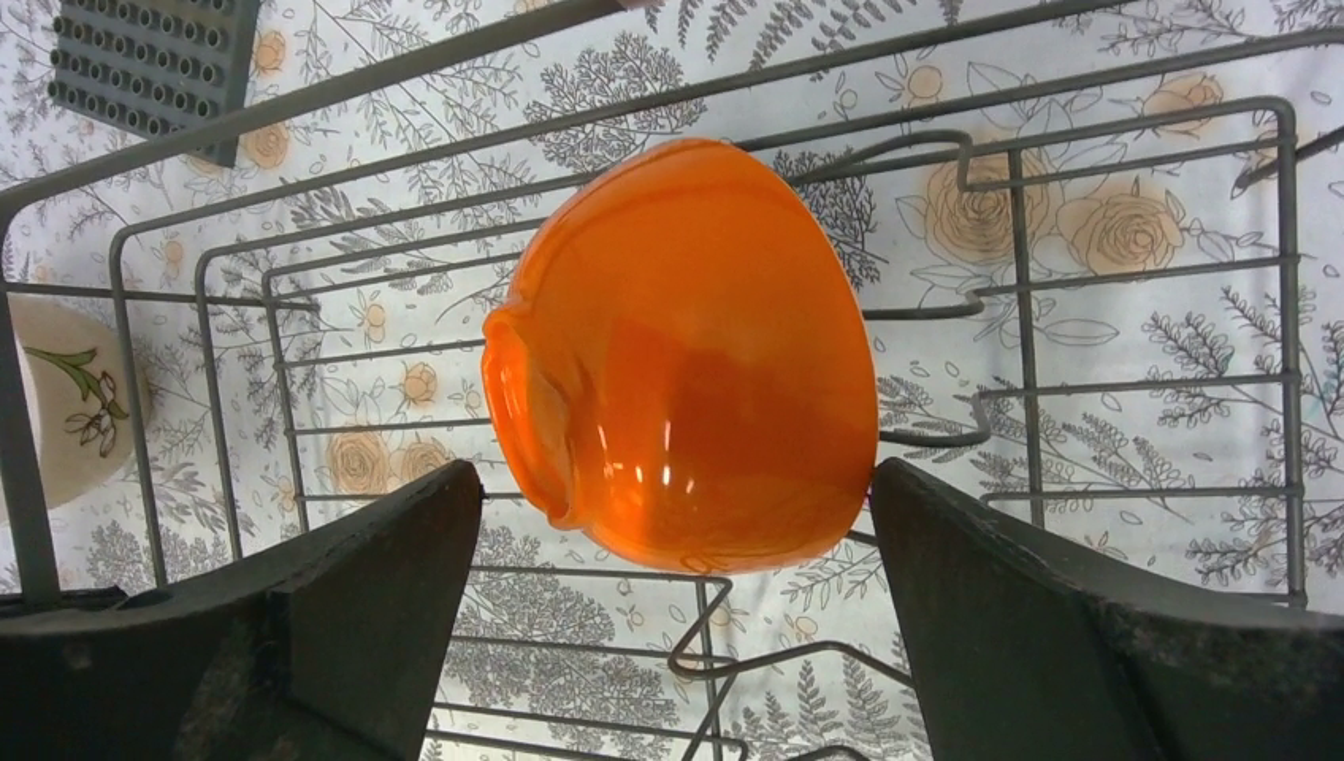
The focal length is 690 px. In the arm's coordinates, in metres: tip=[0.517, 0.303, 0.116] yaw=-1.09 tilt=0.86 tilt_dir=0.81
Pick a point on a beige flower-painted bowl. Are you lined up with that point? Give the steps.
Beige flower-painted bowl: pixel (72, 368)
Where the gripper would land if lowered straight down: (674, 472)
Gap right in the image ~ -0.328 m
Gap up in the image ~ 0.017 m
Image right, in the arm's axes = (cos(yaw), sin(yaw)) = (cos(-1.09), sin(-1.09)) = (0.462, -0.887)
Image up, in the arm's axes = (-sin(yaw), cos(yaw)) = (0.887, 0.462)
Move = gap right * image right + gap up * image up = -0.328 * (0.462, -0.887) + 0.017 * (0.887, 0.462) = (-0.136, 0.299) m
New position = tip + move = (0.517, 0.303) + (-0.136, 0.299) = (0.381, 0.602) m
Distance to move = sqrt((-0.136)**2 + 0.299**2) = 0.328 m
Lined up (within 0.02 m)? 0.328 >= 0.02, so no
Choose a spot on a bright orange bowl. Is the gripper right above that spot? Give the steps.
Bright orange bowl: pixel (679, 360)
Where the gripper would land if lowered straight down: (674, 472)
Gap right in the image ~ 0.006 m
Gap up in the image ~ 0.025 m
Image right, in the arm's axes = (cos(yaw), sin(yaw)) = (cos(-1.09), sin(-1.09)) = (0.462, -0.887)
Image up, in the arm's axes = (-sin(yaw), cos(yaw)) = (0.887, 0.462)
Move = gap right * image right + gap up * image up = 0.006 * (0.462, -0.887) + 0.025 * (0.887, 0.462) = (0.025, 0.006) m
New position = tip + move = (0.517, 0.303) + (0.025, 0.006) = (0.542, 0.309) m
Distance to move = sqrt(0.025**2 + 0.006**2) = 0.026 m
Lined up (within 0.02 m)? 0.026 >= 0.02, so no
